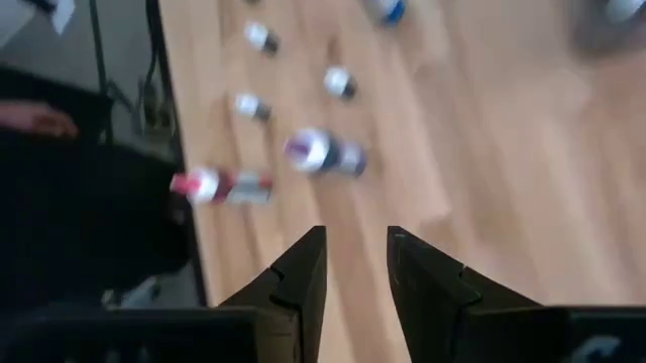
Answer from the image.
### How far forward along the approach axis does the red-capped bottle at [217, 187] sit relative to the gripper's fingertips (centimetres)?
19.1 centimetres

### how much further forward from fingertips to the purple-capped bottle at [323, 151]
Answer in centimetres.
14.6 centimetres

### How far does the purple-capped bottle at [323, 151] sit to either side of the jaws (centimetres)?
1.5 centimetres left

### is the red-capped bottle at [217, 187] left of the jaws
yes

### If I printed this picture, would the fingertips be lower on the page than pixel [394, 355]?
no

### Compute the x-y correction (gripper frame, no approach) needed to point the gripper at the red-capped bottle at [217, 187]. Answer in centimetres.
11.6 centimetres left; 5.7 centimetres down

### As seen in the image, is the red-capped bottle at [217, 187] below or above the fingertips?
above

